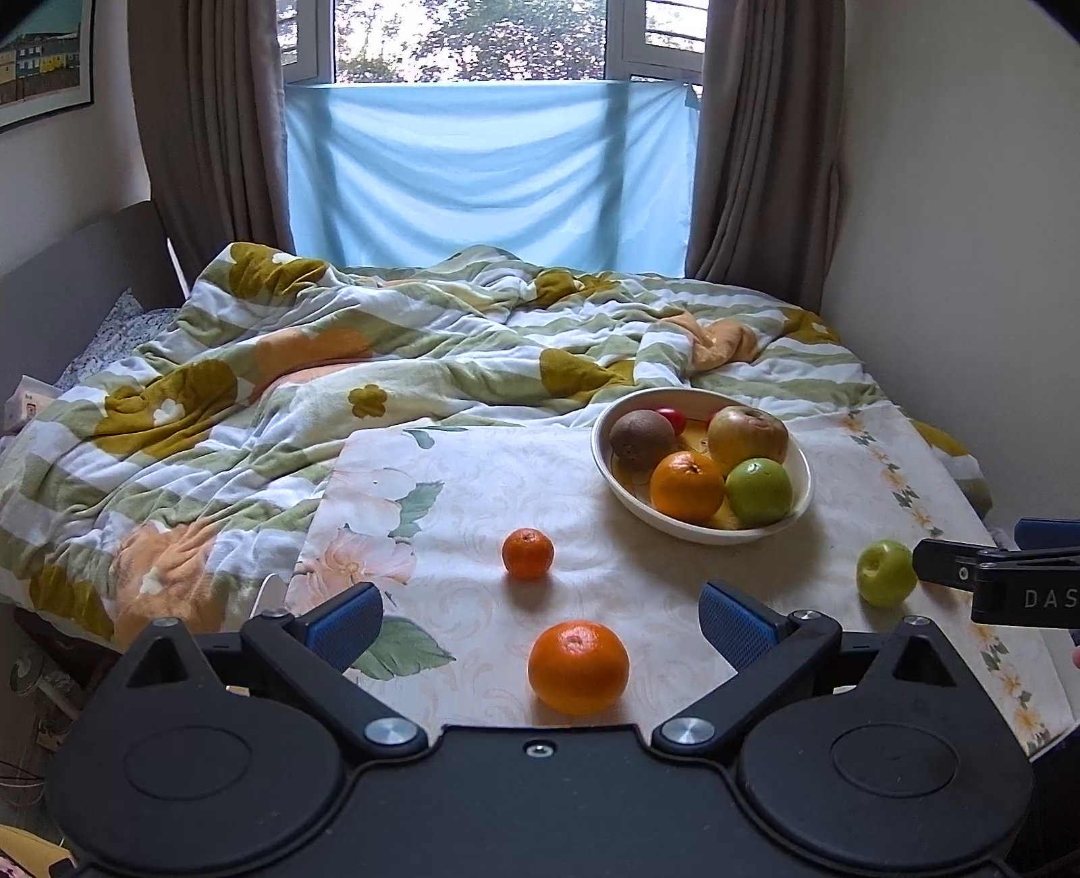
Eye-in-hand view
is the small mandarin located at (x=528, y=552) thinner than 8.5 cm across yes
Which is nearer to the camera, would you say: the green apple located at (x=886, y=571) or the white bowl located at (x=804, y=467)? green apple
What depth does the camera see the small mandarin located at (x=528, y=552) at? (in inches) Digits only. 13.3
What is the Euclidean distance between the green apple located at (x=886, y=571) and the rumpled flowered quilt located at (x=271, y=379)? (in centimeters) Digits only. 98.2
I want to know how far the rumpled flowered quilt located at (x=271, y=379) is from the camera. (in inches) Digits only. 33.7
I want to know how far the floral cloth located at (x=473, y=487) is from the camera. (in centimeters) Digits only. 42.0
